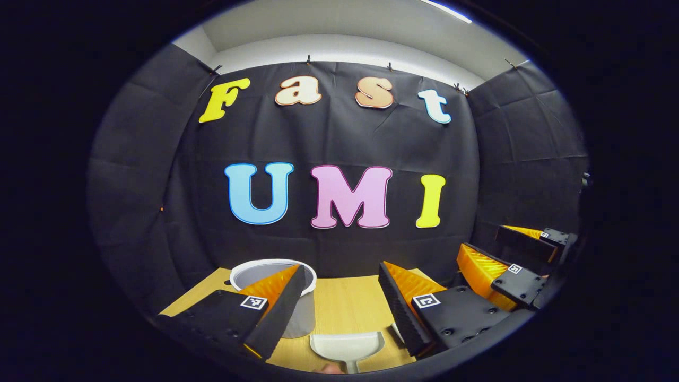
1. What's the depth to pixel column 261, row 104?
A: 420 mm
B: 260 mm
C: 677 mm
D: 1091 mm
A: 420 mm
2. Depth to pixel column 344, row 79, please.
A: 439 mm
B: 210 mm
A: 439 mm
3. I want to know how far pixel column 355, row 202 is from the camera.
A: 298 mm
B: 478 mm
B: 478 mm
